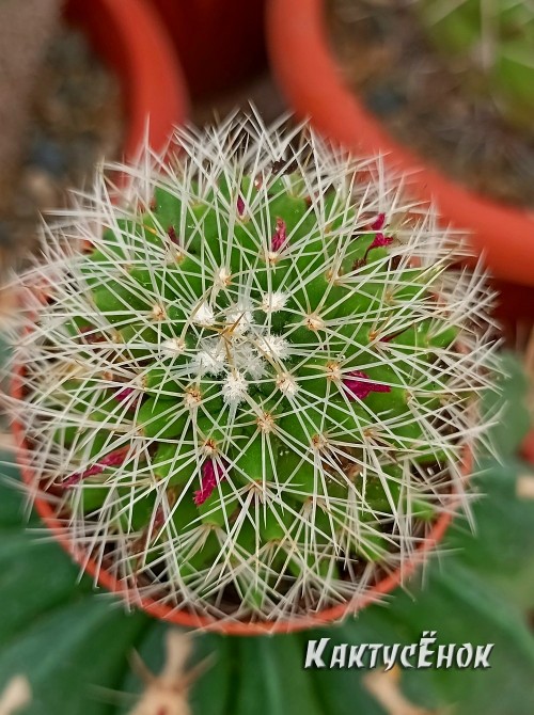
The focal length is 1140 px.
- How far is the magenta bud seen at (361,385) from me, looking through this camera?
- 12.4 cm
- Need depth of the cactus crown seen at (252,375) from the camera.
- 12.3 cm
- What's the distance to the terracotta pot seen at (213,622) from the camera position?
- 13.4 cm
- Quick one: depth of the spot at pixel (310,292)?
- 12.6 cm
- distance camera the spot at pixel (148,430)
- 12.2 cm
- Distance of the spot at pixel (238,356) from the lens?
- 12.2 cm
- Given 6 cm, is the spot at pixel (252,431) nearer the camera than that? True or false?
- false
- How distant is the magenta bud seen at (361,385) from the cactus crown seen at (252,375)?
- 1.2 cm
